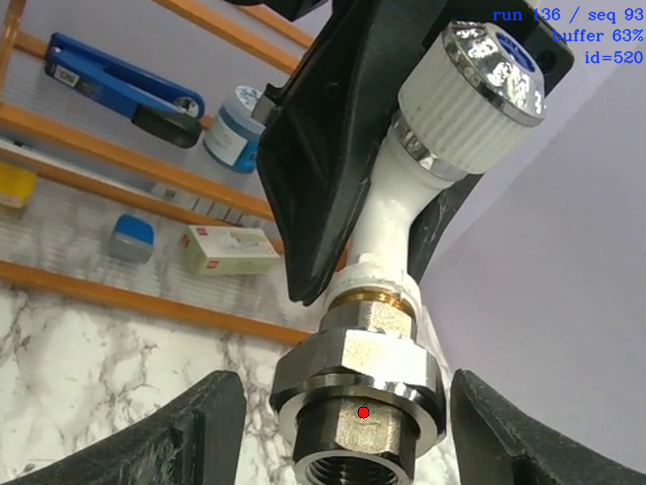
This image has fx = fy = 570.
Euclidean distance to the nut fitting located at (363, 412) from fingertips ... 2.9cm
